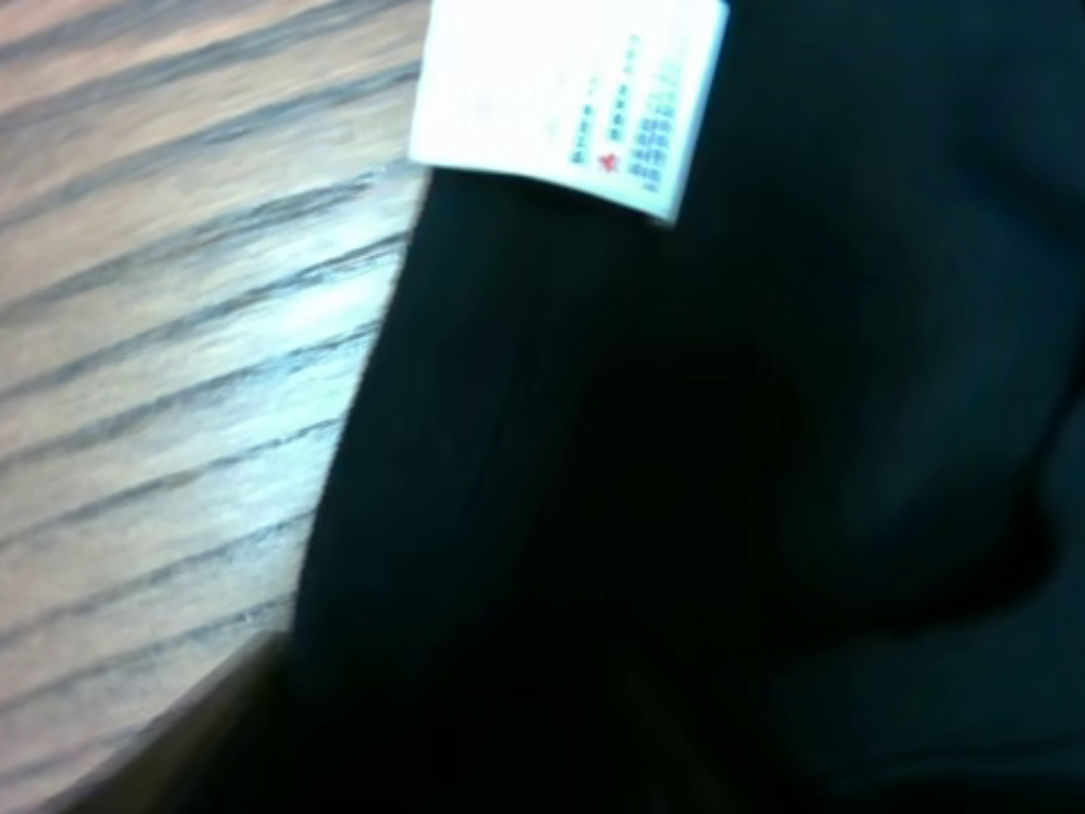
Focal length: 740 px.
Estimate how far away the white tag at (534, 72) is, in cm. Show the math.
Real span ≈ 3.5 cm
Edges: (426, 46), (700, 113)
Span in pixels = √((700 - 426)² + (113 - 46)²) = 282 px
Depth = focal length · real span / span in pixels = 740 · 3.5 / 282 = 9.2 cm
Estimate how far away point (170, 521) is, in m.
0.100
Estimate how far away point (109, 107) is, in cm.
9.6
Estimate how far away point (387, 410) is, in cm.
9.4
